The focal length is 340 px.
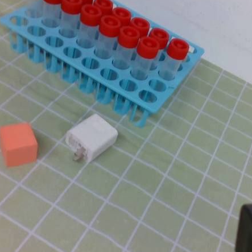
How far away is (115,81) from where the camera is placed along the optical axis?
0.482m

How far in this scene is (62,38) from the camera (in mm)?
506

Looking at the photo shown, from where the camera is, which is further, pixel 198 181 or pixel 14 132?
pixel 198 181

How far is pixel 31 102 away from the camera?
48.1 cm

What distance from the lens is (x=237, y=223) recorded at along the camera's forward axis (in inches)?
17.30

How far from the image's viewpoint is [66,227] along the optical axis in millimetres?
379

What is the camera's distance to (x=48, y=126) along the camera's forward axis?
0.461 metres

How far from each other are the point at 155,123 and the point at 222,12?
0.234m

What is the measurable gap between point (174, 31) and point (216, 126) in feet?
0.694

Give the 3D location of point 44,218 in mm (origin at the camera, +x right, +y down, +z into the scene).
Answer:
(-90, 103, 379)

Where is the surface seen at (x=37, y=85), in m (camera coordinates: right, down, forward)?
(-0.129, -0.060, 0.504)

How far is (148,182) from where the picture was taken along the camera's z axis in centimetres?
44.5

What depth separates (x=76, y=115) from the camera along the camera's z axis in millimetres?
486

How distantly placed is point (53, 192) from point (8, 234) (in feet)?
0.219

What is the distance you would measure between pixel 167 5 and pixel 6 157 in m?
0.404

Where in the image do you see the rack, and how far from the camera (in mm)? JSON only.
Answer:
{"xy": [133, 89], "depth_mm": 497}

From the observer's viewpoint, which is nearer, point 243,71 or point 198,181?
point 198,181

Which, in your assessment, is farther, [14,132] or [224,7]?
[224,7]
